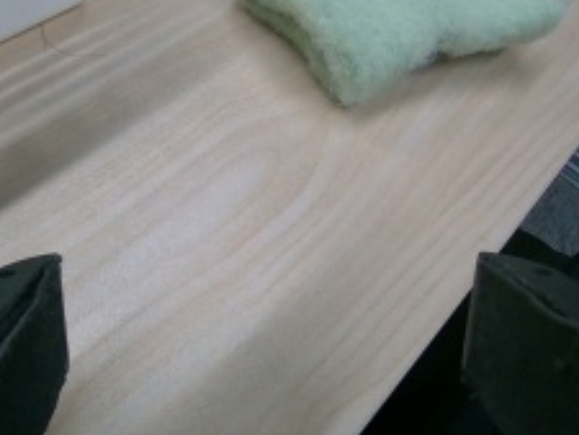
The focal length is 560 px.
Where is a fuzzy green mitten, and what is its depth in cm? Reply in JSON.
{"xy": [376, 1], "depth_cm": 16.9}
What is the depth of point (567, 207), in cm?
118.0
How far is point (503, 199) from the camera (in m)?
0.16
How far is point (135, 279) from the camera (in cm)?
12.9
